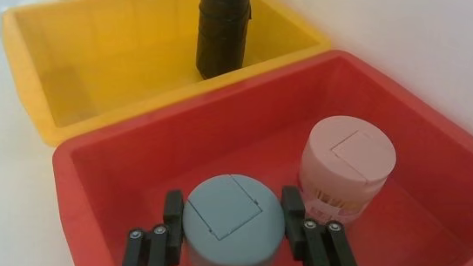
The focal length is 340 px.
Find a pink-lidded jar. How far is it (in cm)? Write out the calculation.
Pixel: (347, 161)
Edges: (303, 151), (379, 189)
Size in pixels = sqrt((379 - 303)^2 + (189 - 151)^2) = 85 px
Actual size ≈ 4.4 cm
Depth = focal length * actual size / size in pixels = 340 * 4.4 / 85 = 17.6 cm
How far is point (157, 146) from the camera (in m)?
0.228
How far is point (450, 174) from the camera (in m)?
0.224
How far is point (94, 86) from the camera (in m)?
0.339
